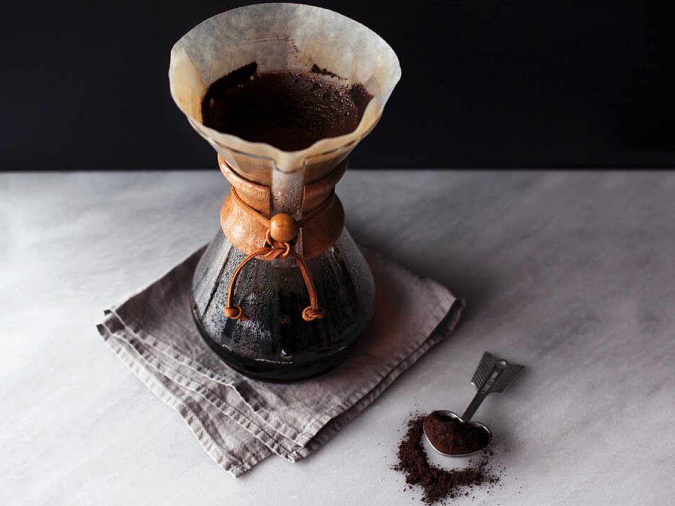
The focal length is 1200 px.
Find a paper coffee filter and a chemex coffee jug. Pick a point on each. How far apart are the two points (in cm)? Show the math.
Paper coffee filter: pixel (281, 51), depth ~ 80.5 cm
Chemex coffee jug: pixel (279, 188), depth ~ 74.5 cm
Offset across the image ~ 9.4 cm
Depth offset = 80.5 - 74.5 = 6.0 cm
Straight-line distance = sqrt(offset across the image**2 + depth offset**2) = sqrt(9.4**2 + 6.0**2) = 11.2 cm
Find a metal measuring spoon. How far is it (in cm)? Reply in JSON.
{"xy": [484, 385], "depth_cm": 86.5}
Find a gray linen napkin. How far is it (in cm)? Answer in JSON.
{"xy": [273, 405], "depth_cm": 85.4}
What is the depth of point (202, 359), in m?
0.884
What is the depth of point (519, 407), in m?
0.862
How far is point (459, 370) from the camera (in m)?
0.885
